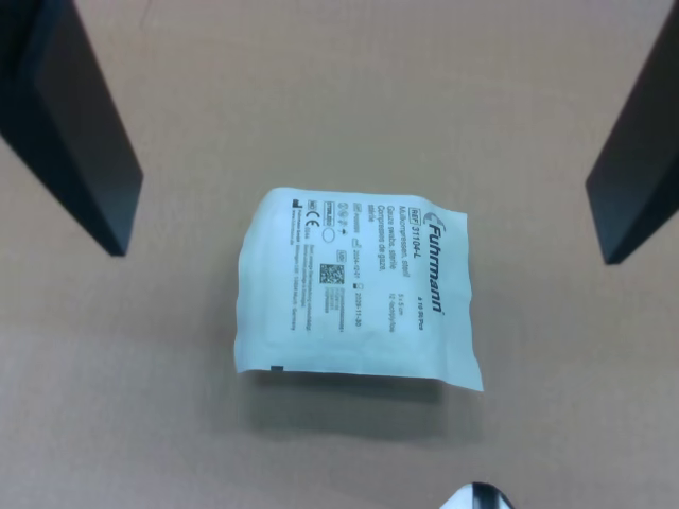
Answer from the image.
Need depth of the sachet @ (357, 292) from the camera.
21.8 centimeters.
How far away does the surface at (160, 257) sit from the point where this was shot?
25.0 centimeters.
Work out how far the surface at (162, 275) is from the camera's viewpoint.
24.6 centimeters.
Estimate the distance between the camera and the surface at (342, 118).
29.5 centimeters.
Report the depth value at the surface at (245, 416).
22.5 centimeters.
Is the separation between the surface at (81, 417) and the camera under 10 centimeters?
No.
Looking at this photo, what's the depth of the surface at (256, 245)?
22.8 centimeters.
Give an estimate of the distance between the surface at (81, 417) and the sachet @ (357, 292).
10.0 centimeters.
